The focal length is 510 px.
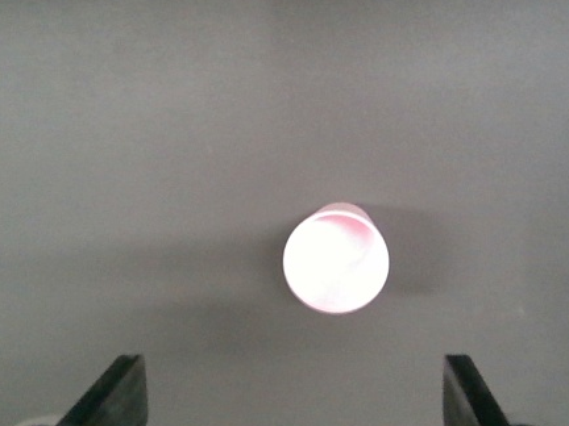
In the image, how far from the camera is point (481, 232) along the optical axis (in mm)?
429

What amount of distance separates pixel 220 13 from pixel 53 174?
0.211 metres

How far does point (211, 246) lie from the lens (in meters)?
0.467

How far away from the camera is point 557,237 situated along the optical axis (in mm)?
421

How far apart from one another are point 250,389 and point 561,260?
0.305 m

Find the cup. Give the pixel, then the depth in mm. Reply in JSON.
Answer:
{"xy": [336, 262], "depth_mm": 369}

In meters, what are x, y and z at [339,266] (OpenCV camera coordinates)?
(0.040, 0.038, 0.368)

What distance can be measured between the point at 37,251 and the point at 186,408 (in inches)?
8.09

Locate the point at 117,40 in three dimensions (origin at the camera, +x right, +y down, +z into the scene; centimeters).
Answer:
(-14.3, -14.9, 44.2)

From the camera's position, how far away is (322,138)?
43.3 cm

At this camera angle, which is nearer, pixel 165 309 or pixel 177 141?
pixel 177 141

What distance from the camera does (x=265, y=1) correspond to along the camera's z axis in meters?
0.417

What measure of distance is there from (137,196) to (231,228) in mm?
89

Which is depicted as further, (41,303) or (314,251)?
(41,303)

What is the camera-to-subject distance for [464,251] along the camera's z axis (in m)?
0.435

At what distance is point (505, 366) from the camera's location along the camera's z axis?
1.477 ft

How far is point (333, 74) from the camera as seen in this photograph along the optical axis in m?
0.421

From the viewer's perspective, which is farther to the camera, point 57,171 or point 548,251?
point 57,171
